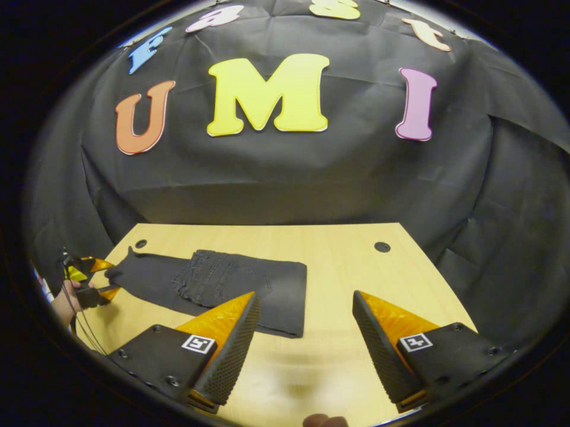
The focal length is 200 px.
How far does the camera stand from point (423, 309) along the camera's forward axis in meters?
0.299

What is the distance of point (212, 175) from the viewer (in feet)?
1.858

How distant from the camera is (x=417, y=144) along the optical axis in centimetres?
48.0

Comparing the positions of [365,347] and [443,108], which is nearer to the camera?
[365,347]

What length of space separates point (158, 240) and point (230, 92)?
62.1cm

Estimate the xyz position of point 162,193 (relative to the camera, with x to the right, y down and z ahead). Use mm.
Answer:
(-453, -88, 595)

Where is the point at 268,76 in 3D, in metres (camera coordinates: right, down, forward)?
(-0.062, -0.438, 0.404)

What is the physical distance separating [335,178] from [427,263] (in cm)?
41.8

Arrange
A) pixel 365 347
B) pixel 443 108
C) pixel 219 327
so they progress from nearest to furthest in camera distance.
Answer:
pixel 219 327
pixel 365 347
pixel 443 108

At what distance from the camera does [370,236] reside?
1.945 ft

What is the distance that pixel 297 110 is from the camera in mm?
456

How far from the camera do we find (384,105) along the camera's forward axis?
0.420 m

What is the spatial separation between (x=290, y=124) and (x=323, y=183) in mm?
225

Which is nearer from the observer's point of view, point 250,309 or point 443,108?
point 250,309

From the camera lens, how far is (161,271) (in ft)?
1.479

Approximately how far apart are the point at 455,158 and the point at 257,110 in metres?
0.734

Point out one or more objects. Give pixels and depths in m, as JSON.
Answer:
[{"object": "dark jeans", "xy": [233, 284], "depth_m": 0.384}, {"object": "light wood-grain table", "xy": [339, 261], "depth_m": 0.496}]

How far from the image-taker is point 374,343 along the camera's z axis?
0.074 meters
